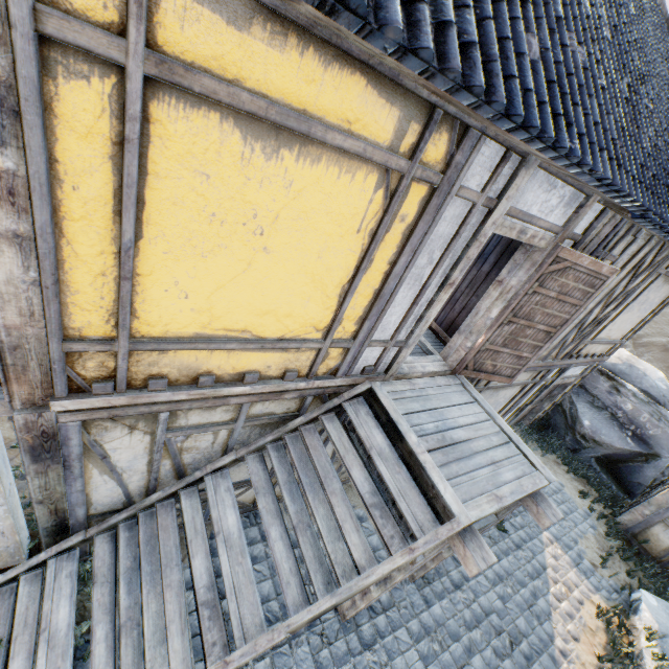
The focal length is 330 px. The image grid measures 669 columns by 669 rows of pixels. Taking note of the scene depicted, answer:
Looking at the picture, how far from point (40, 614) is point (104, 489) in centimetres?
135

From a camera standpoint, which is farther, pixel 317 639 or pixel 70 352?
pixel 317 639

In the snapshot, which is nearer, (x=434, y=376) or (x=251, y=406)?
(x=251, y=406)

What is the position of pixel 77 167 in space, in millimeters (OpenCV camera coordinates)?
(-1313, -853, 1711)

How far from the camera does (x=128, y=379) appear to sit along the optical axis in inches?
108

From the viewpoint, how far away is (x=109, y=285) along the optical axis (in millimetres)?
2170

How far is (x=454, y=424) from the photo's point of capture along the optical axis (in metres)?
4.20

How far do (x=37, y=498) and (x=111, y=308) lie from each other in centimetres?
227

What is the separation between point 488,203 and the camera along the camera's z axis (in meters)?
3.10

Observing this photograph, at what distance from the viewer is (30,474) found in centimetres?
288

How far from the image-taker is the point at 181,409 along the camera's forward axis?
3.12 meters

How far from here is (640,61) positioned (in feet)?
13.1

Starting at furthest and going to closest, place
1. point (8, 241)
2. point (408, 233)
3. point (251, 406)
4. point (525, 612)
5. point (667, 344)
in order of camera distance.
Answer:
1. point (667, 344)
2. point (525, 612)
3. point (251, 406)
4. point (408, 233)
5. point (8, 241)

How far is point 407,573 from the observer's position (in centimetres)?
373

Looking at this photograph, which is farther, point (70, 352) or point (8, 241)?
point (70, 352)

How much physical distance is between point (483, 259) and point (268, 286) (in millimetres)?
4122

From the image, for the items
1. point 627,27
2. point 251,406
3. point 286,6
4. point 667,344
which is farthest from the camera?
point 667,344

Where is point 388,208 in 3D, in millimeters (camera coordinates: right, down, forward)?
(429, -1004, 2666)

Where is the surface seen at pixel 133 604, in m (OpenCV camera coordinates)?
(-1.95, 2.62, 3.24)

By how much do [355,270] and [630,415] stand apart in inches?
433

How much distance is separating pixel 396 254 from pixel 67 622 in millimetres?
4756

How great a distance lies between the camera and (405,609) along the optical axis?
5.17 m

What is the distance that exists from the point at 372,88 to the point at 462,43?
1.85 ft
